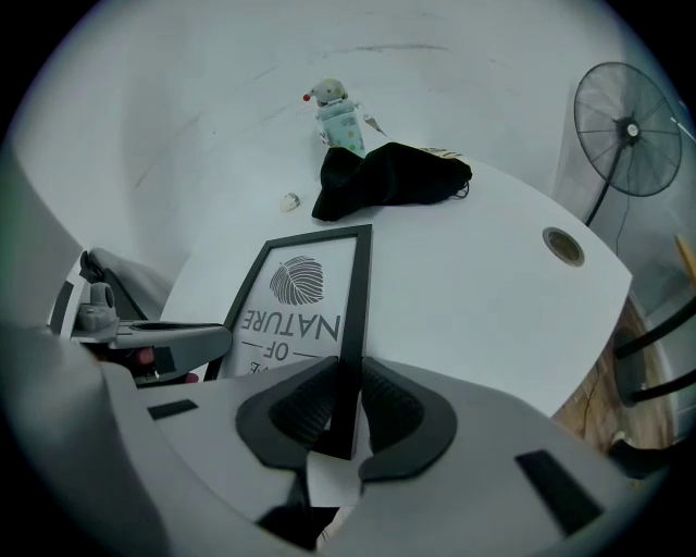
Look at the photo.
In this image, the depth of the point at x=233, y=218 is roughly 457 millimeters.
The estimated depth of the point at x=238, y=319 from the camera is 151 millimeters.
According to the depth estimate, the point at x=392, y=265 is 178 millimeters from the camera.
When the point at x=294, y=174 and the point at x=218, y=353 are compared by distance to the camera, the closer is the point at x=218, y=353.
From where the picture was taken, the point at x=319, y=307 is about 141 millimeters away.
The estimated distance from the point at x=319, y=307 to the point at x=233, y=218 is 519 millimeters.
